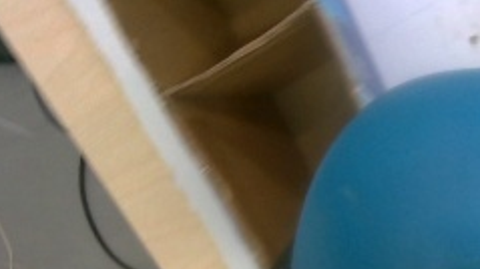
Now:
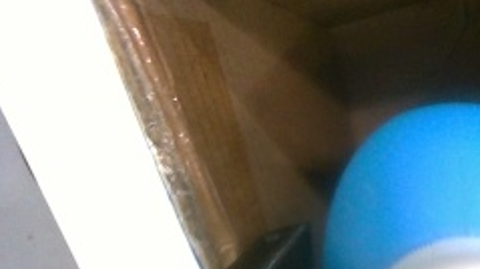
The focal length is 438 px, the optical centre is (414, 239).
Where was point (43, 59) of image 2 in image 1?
[123, 152]
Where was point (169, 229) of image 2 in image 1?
[212, 235]
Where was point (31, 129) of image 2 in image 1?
[123, 195]
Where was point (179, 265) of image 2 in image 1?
[222, 257]
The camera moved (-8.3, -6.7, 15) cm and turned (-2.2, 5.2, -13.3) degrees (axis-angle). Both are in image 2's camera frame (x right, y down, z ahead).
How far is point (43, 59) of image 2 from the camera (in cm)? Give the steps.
Match in image 1: (123, 152)
Lens distortion: small
With the camera's turn undone = (123, 152) rotated by (2.2, -5.2, 13.3) degrees = (91, 53)
Shift in x = 91 - 43 = 48 px
Pixels from centre = 91 - 414 = -323 px
Depth = (focal length · move right - pixels from centre · move ahead) / shift = (438 · (-8.3) - (-323) · 15) / 48 = (-3635.4 - (-4845)) / 48 = 1209.6 / 48 = 25.2 cm
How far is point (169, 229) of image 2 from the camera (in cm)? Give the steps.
Match in image 1: (212, 235)
Lens distortion: small
With the camera's turn undone = (212, 235) rotated by (2.2, -5.2, 13.3) degrees = (170, 164)
Shift in y = 164 - 229 = -65 px
Pixels from centre = 164 - 239 = -75 px
Depth = (focal length · move down - pixels from centre · move ahead) / shift = (438 · (-6.7) - (-75) · 15) / (-65) = (-2934.6 - (-1125)) / (-65) = -1809.6 / (-65) = 27.8 cm
